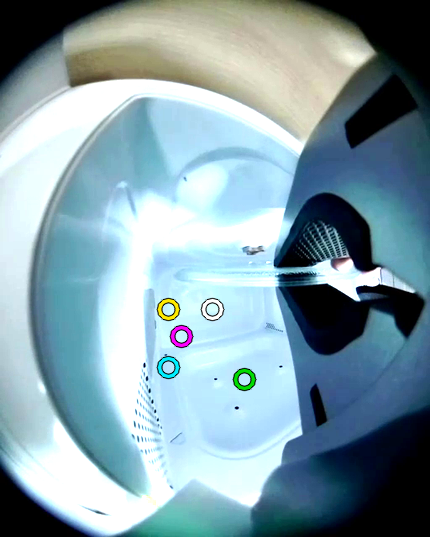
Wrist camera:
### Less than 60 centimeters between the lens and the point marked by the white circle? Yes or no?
yes

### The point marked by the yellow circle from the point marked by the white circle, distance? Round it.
10 centimeters

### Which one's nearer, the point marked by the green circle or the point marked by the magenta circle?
The point marked by the green circle sits closer.

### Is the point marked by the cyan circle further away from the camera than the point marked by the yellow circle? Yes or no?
no

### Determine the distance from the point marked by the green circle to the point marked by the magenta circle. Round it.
I get 15 centimeters.

